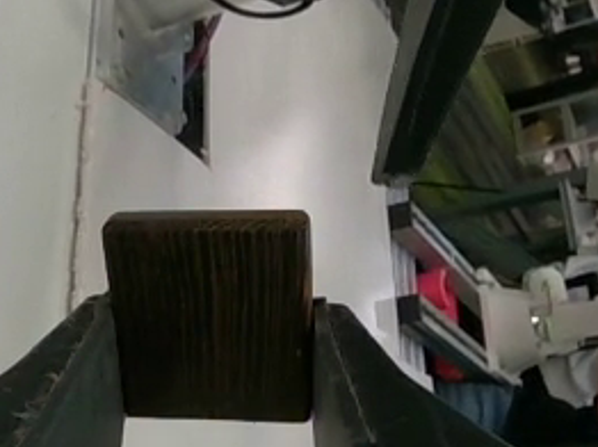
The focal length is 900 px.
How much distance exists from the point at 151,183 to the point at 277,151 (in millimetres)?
207

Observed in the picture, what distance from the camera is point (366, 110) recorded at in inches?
38.65

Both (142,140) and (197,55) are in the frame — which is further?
(197,55)

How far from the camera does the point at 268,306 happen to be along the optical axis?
13.2 cm

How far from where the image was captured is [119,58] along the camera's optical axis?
0.542m

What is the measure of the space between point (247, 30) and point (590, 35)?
16.384 ft

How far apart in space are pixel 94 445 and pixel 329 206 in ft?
2.330

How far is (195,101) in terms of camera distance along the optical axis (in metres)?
0.620

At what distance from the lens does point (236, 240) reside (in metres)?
0.128

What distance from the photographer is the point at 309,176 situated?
78.9cm

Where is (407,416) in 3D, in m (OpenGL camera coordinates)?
(0.011, -0.020, -0.094)

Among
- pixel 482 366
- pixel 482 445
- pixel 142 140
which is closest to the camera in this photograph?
pixel 482 445

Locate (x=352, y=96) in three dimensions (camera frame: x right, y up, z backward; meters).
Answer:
(0.055, 0.134, -0.949)

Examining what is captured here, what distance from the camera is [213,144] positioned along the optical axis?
63.2cm

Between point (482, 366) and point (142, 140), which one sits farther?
point (482, 366)

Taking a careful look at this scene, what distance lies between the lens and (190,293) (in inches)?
5.16

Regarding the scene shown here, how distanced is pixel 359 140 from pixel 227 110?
0.303 meters
